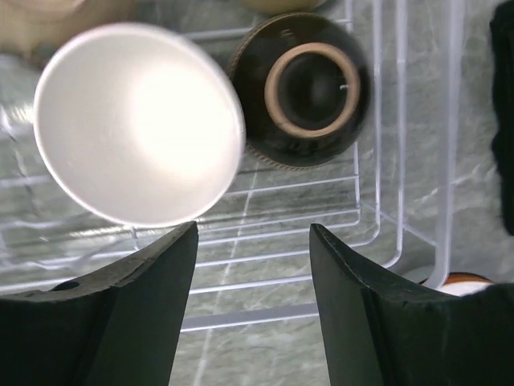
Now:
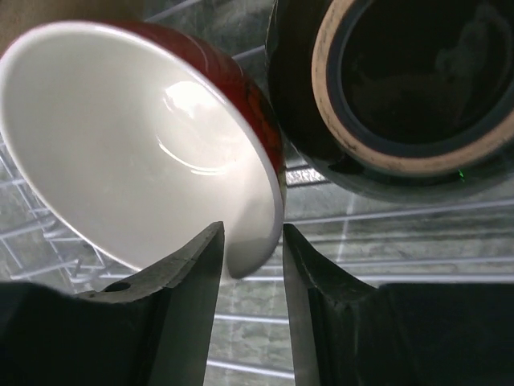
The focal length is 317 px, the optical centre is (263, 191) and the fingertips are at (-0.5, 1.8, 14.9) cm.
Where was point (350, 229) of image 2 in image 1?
[249, 208]
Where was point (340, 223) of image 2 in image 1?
[242, 203]
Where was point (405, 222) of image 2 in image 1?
[283, 201]
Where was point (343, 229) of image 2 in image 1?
[244, 207]
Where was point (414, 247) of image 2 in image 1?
[288, 218]
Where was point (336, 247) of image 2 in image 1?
[239, 222]
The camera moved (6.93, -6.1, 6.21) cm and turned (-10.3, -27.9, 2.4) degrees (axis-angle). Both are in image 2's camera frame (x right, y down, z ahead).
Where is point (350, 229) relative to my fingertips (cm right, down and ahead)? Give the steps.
Match in image 1: (249, 208)
Lens distortion: small
With the camera's turn undone = (249, 208) rotated by (10.3, 27.9, -2.4) degrees = (414, 145)
Parallax in y = 145 - 229 = -84 px
Pixels from centre = 145 - 191 = -46 px
Depth = (focal length · move down - pixels from centre · move ahead) / parallax = (317 · (-6.1) - (-46) · 6.21) / (-84) = (-1933.7 - (-285.66)) / (-84) = -1648.04 / (-84) = 19.6 cm
Right of the camera = (x - centre x) · depth / focal length = (350 - 263) · 19.6 / 317 = 5.4 cm
Down from the camera = (y - centre y) · depth / focal length = (229 - 191) · 19.6 / 317 = 2.3 cm
Offset = (right, down, depth) - fingertips = (5.4, 2.3, 19.6) - (-0.5, 1.8, 14.9) = (5.9, 0.5, 4.7) cm
Between the fingers? no
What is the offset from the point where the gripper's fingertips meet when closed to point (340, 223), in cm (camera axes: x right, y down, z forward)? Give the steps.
Match in image 1: (242, 203)
Lens distortion: small
With the camera's turn undone = (242, 203) rotated by (10.3, 27.9, -2.4) degrees = (405, 140)
Parallax in y = 140 - 223 = -83 px
Pixels from centre = 140 - 191 = -51 px
Depth = (focal length · move down - pixels from centre · move ahead) / parallax = (317 · (-6.1) - (-51) · 6.21) / (-83) = (-1933.7 - (-316.71)) / (-83) = -1616.99 / (-83) = 19.5 cm
Right of the camera = (x - centre x) · depth / focal length = (340 - 263) · 19.5 / 317 = 4.7 cm
Down from the camera = (y - centre y) · depth / focal length = (223 - 191) · 19.5 / 317 = 2.0 cm
Offset = (right, down, depth) - fingertips = (4.7, 2.0, 19.5) - (-0.5, 1.8, 14.9) = (5.2, 0.2, 4.6) cm
Between the fingers? no
